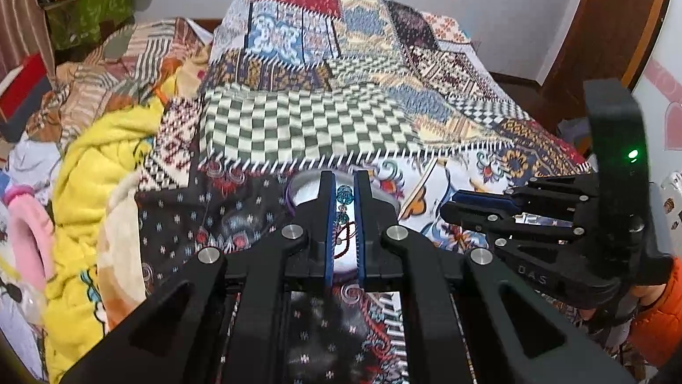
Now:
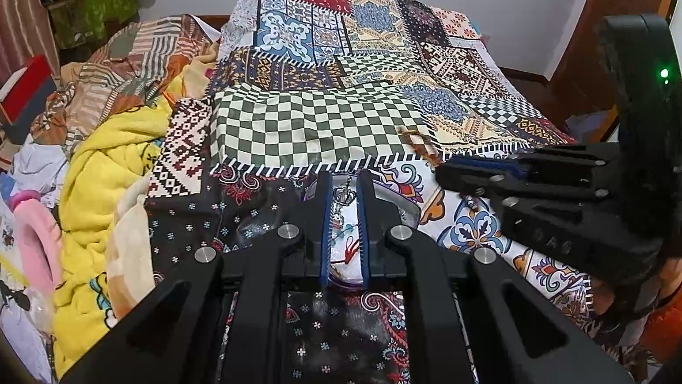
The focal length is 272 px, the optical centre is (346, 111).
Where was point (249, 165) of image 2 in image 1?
[236, 160]
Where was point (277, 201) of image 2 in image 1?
[261, 195]
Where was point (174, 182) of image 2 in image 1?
[164, 176]
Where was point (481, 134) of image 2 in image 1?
[465, 133]
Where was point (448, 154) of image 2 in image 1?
[430, 152]
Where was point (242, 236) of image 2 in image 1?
[227, 227]
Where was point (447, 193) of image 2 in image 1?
[428, 190]
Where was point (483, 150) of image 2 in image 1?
[466, 149]
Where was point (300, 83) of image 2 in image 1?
[289, 85]
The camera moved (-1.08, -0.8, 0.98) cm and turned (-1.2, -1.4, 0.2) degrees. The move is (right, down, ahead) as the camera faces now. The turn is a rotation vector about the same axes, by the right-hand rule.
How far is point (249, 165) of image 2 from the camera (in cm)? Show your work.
Match in image 1: (236, 160)
Lens distortion: too large to triangulate
Depth by eye ≈ 25.1 cm
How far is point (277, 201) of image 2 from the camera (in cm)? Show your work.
Match in image 1: (261, 195)
Lens distortion: small
Without the rotation = (261, 195) rotated by (1.2, 1.4, -0.2) degrees = (269, 188)
Disparity in y = 188 − 201 = -13 px
Pixels from centre = 188 − 111 = 77 px
Depth = (focal length × move down − pixels from centre × move ahead) / disparity = (272 × (-0.8) − 77 × 0.98) / (-13) = (-217.6 − 75.46) / (-13) = -293.06 / (-13) = 22.5 cm
